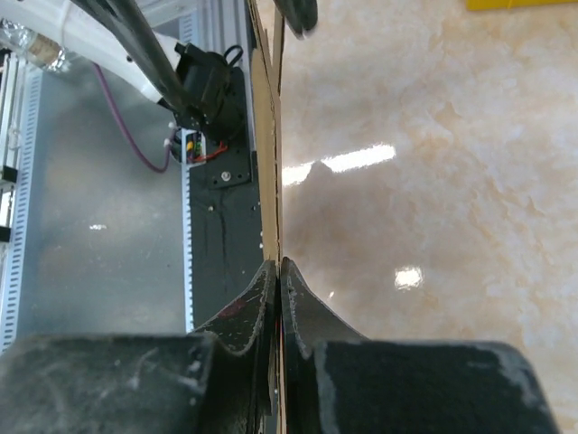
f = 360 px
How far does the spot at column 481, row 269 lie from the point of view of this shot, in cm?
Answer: about 39.5 cm
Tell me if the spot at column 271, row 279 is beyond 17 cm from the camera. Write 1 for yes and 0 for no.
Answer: 0
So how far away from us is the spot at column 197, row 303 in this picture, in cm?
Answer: about 49.8 cm
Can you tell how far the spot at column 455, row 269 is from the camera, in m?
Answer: about 0.404 m
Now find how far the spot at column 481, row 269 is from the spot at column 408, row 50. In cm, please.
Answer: about 30.7 cm
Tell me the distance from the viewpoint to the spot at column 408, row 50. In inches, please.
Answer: about 19.0 in
